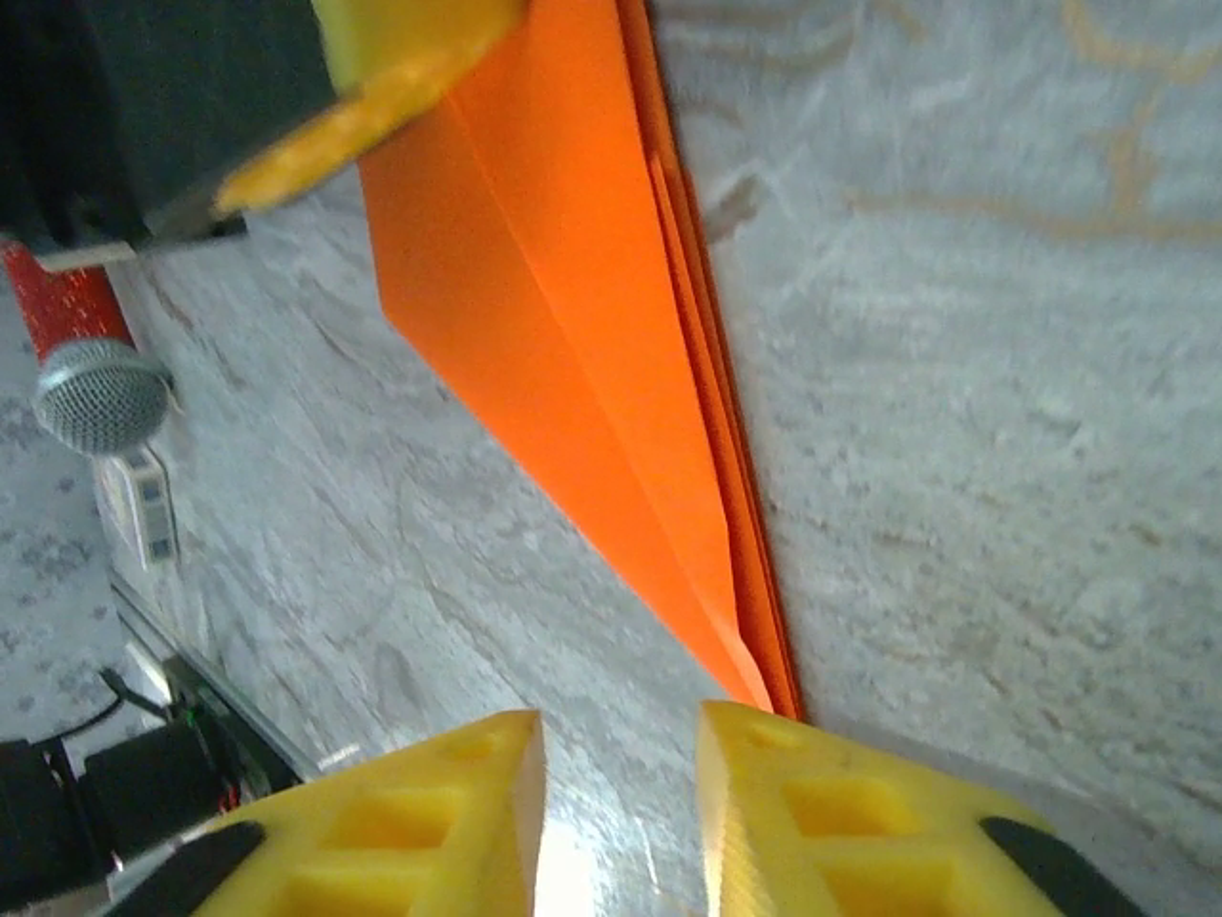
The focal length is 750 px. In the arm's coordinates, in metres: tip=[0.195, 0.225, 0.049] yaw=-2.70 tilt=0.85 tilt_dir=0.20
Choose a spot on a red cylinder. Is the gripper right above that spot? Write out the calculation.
Red cylinder: at (65, 306)
Going straight down, the gripper lands at: (779, 648)
Offset right in the image ~ -0.369 m
Offset up in the image ~ 0.044 m
Image right, in the arm's axes = (cos(yaw), sin(yaw)) = (cos(-2.70), sin(-2.70)) = (-0.904, -0.427)
Image up, in the arm's axes = (-sin(yaw), cos(yaw)) = (0.427, -0.904)
Move = offset right * image right + offset up * image up = -0.369 * (-0.904, -0.427) + 0.044 * (0.427, -0.904) = (0.352, 0.118) m
Target = tip + move = (0.195, 0.225) + (0.352, 0.118) = (0.547, 0.343) m
Distance to move = sqrt(0.352**2 + 0.118**2) = 0.371 m
Lined up (within 0.02 m)? 0.371 >= 0.02, so no
